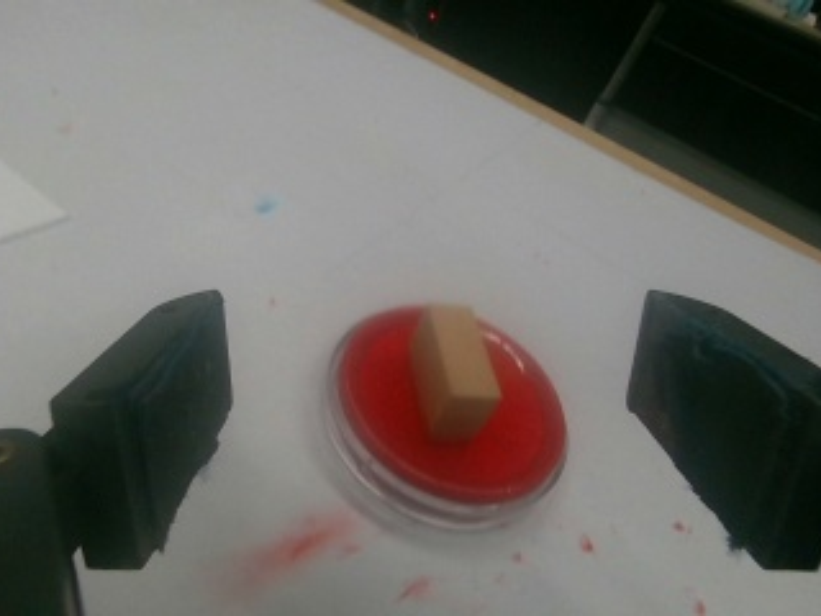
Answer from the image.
width of the wooden stamp block: 2.5 centimeters
the red ink dish depth value: 17.1 centimeters
the wooden stamp block actual length: 3.9 centimeters
